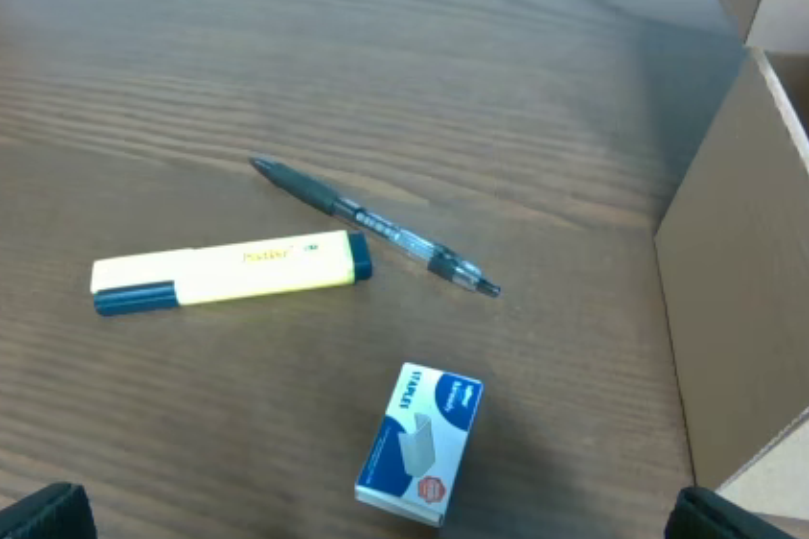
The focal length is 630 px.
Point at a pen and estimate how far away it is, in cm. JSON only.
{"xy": [443, 261], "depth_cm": 27.9}
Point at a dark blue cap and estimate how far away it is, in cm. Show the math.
Position in the image: (142, 298)
Edge pixels: (94, 305), (174, 294)
Size in pixels = √((174 - 94)² + (305 - 294)²) = 81 px
Actual size ≈ 3.2 cm
Depth = focal length · actual size / size in pixels = 630 · 3.2 / 81 = 24.9 cm
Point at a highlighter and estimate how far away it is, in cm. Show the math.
Position in the image: (184, 277)
Edge pixels: (91, 289), (368, 254)
Size in pixels = √((368 - 91)² + (289 - 254)²) = 279 px
Actual size ≈ 11.6 cm
Depth = focal length · actual size / size in pixels = 630 · 11.6 / 279 = 26.2 cm
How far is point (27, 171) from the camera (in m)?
0.319
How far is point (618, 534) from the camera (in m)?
0.211
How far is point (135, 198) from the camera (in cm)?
30.8
